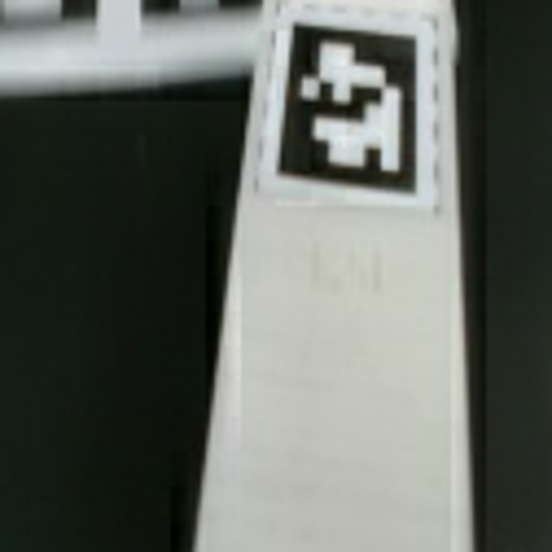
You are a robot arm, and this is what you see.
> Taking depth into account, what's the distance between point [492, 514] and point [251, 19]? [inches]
My estimate is 4 in.
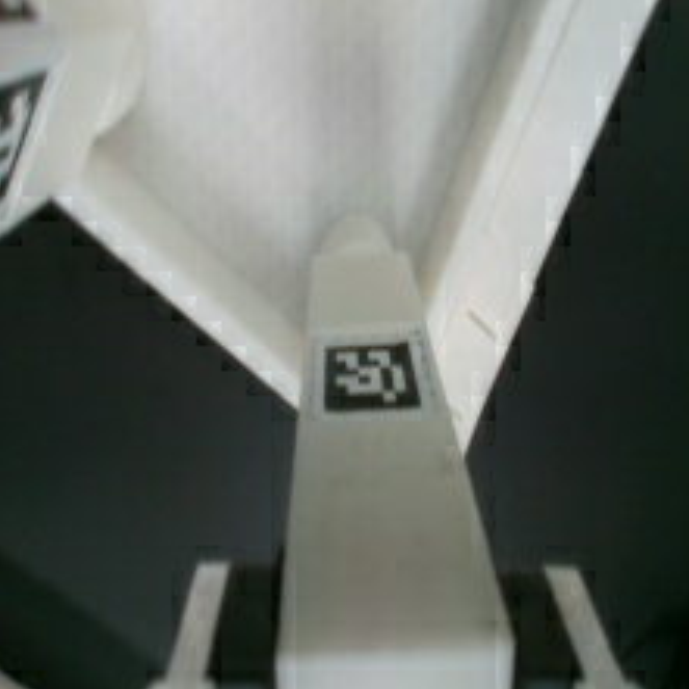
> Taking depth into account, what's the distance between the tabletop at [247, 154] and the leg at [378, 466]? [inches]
My estimate is 5 in.
